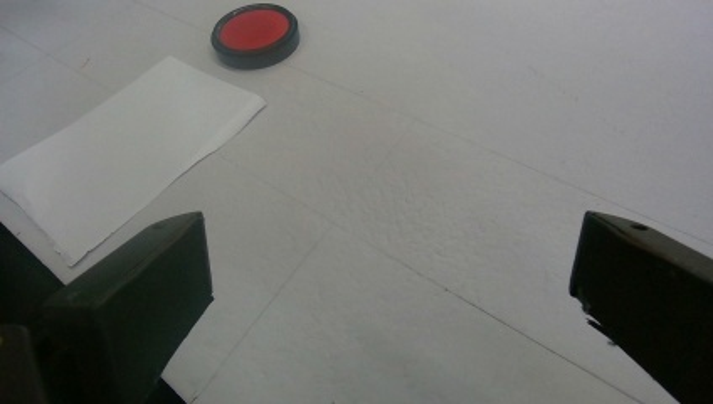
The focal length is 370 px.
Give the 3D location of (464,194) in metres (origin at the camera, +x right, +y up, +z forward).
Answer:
(0.063, 0.005, 0.208)

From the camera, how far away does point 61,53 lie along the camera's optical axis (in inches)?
12.08

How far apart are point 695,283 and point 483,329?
4.56 inches

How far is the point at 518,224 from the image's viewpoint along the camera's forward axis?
19.5cm

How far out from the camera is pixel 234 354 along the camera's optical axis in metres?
0.171

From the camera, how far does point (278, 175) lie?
0.734 feet

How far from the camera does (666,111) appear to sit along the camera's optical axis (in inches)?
9.02

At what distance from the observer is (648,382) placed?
0.152m

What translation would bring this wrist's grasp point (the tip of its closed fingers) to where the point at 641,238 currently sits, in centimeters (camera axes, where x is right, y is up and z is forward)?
(5.0, 0.1, -3.8)

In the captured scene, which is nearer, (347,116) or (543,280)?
(543,280)

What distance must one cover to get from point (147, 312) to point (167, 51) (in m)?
0.300

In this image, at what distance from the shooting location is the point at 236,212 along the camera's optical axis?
0.211m

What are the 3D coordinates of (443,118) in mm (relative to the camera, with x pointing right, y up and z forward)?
(58, 55, 239)

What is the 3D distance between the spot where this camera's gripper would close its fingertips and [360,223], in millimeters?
91

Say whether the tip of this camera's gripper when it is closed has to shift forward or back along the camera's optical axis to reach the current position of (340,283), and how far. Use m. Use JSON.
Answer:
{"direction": "forward", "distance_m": 0.072}

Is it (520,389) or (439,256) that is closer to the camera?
(520,389)

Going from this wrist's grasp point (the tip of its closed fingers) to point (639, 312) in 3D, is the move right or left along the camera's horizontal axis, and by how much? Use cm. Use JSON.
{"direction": "right", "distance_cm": 4.8}

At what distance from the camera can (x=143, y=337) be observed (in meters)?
0.064

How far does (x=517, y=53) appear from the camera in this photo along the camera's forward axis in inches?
10.61

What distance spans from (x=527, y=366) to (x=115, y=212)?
0.236 m

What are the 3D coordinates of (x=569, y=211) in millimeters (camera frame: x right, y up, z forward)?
(117, -5, 197)

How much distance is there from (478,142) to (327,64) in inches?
5.06

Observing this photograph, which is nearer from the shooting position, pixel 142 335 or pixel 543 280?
pixel 142 335

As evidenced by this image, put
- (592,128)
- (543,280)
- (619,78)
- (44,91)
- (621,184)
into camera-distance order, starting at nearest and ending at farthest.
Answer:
(543,280)
(621,184)
(592,128)
(619,78)
(44,91)

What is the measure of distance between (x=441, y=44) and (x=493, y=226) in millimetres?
159

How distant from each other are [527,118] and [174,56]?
273 mm

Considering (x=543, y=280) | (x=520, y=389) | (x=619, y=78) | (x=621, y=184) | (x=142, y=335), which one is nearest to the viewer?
(x=142, y=335)
